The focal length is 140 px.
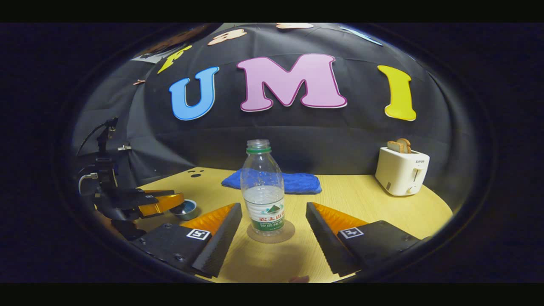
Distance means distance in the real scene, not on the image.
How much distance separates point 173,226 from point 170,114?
0.80m

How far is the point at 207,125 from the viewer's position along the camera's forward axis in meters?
0.65

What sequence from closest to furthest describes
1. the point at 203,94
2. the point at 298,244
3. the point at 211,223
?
the point at 211,223, the point at 298,244, the point at 203,94

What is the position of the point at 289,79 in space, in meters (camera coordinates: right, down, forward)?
(0.086, -0.410, 0.477)

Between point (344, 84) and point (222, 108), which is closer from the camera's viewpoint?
point (344, 84)

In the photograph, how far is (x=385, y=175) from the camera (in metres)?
0.42

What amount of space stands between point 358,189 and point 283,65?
0.65 metres

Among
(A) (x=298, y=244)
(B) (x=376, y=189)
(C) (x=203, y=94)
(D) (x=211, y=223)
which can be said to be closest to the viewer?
(D) (x=211, y=223)

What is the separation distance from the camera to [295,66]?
1.446 feet

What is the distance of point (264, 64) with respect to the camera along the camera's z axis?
1.513 ft

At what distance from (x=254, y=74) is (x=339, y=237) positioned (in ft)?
2.21

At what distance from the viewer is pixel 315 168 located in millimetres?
634

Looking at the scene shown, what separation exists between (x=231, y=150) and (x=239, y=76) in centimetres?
42.3

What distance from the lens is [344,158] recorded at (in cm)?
57.9

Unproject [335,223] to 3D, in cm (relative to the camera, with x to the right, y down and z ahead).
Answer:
(5.5, 5.3, 9.6)

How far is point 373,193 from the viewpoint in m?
0.39

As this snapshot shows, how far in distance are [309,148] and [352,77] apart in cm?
43.4

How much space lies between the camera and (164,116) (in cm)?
58.1

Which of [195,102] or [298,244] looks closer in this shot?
[298,244]

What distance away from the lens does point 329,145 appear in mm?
572

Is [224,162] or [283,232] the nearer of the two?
[283,232]

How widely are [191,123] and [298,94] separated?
559mm

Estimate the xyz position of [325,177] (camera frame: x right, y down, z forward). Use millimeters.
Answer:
(253, 57, 589)
